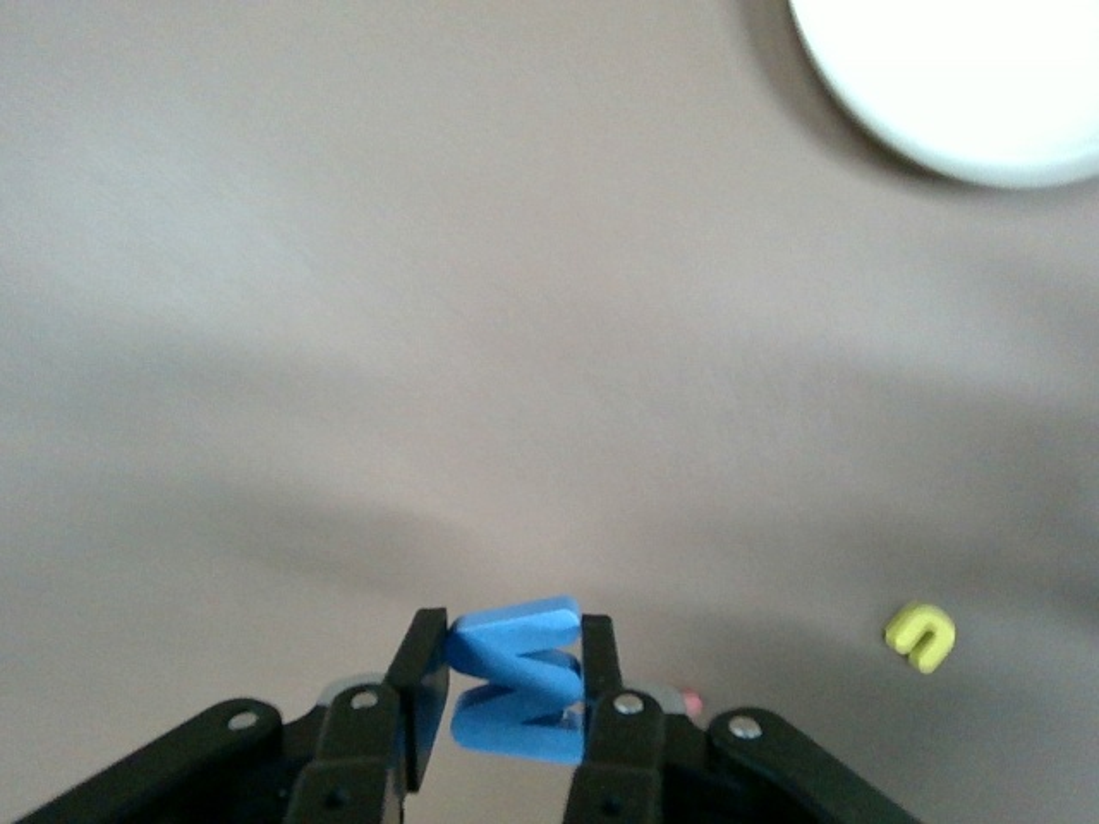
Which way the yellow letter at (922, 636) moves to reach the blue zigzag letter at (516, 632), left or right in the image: left.
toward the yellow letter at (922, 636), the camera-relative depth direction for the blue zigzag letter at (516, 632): farther
